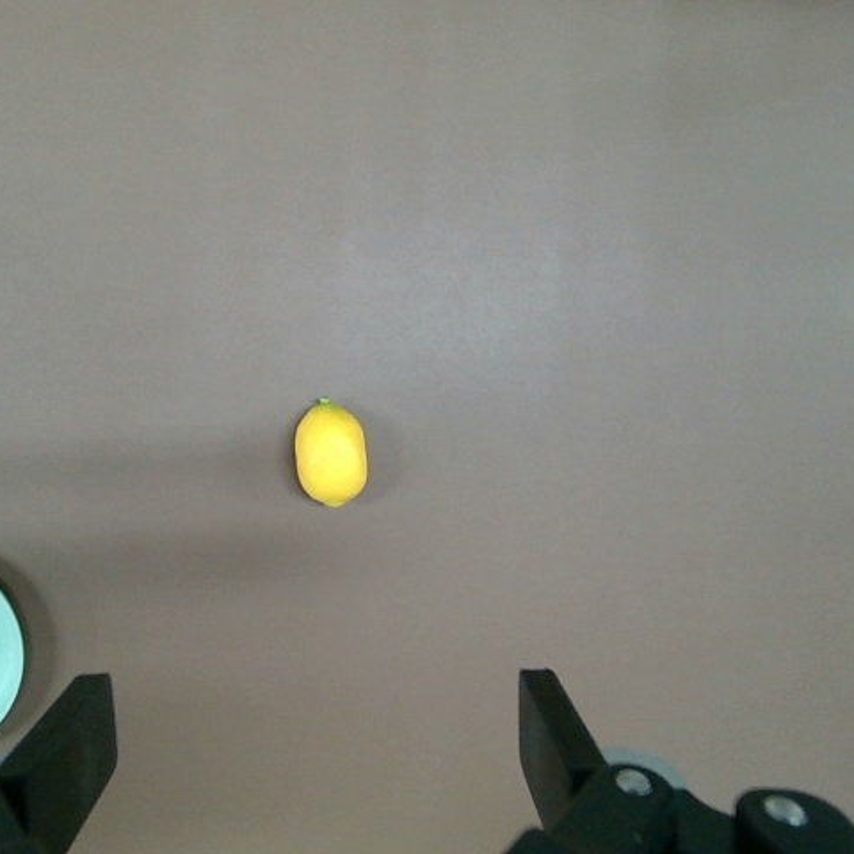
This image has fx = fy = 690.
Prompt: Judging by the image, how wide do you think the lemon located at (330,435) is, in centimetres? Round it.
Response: Roughly 6 centimetres.

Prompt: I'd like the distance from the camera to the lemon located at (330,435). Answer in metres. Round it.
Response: Roughly 0.56 metres.

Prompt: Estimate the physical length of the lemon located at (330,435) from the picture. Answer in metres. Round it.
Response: Roughly 0.09 metres.

